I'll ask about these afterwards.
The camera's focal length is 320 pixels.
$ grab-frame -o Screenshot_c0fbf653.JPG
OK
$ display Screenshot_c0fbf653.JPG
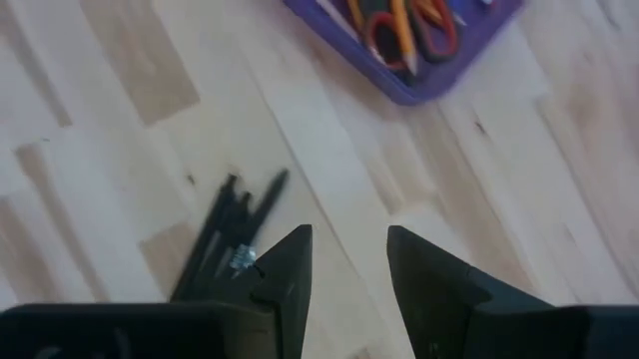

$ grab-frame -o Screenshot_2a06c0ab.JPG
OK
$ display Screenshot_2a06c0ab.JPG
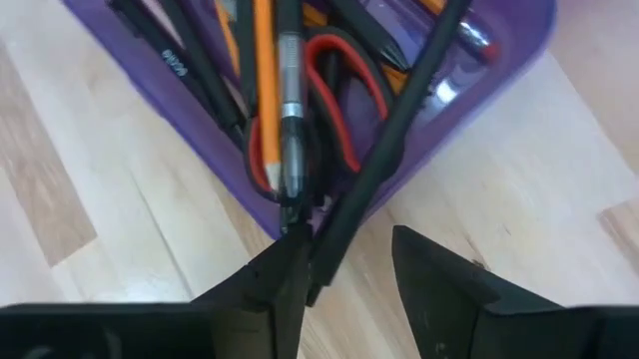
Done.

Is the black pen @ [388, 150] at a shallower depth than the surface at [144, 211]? yes
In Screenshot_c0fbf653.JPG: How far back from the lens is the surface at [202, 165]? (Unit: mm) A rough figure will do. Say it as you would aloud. two hundred forty-three millimetres
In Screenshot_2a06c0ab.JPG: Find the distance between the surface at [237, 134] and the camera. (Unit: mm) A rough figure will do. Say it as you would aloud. one hundred sixty-three millimetres
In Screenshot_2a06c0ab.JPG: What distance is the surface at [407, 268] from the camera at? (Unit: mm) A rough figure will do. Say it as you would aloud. ninety millimetres
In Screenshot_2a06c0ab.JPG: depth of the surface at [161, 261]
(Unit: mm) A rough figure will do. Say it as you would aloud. one hundred ninety-three millimetres
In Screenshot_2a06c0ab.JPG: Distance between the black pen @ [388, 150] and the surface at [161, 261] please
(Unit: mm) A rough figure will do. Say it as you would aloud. one hundred fifty-four millimetres
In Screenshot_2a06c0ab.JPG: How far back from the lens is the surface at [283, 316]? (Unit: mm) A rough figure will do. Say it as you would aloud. sixty-seven millimetres
